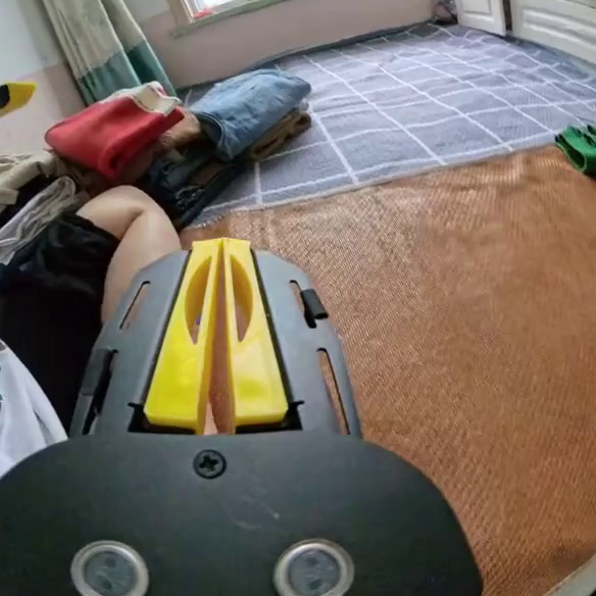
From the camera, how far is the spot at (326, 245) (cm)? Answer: About 48.3cm.
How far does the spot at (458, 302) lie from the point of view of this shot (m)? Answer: About 0.377m.
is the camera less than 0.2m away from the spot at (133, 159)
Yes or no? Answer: No.
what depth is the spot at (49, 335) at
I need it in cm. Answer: About 27.6cm.
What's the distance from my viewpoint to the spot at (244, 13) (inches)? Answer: About 49.3in.
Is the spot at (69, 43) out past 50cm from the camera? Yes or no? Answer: Yes.
